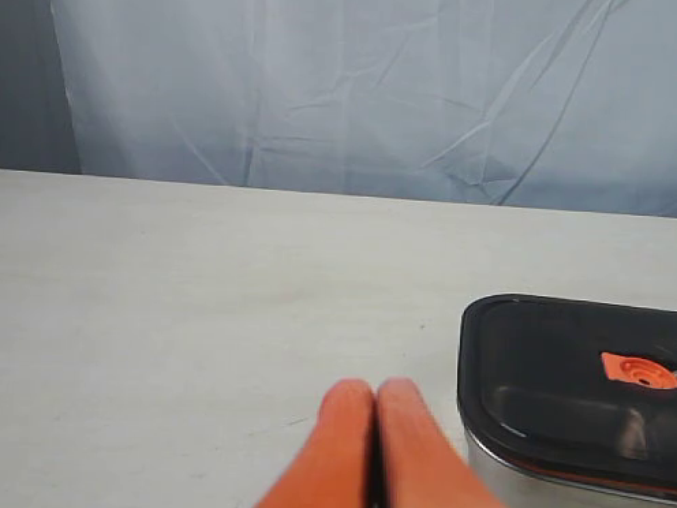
Along the approach vector, what's the offset from the TCP to the lid (mm)? Use a full sentence. -> In the pointing direction, the distance still to close between the jaws and the lid is 179 millimeters.
Tell me which way, left or right, the TCP should go for the lid. Use a full sentence. -> In this image, the lid sits on the gripper's right.
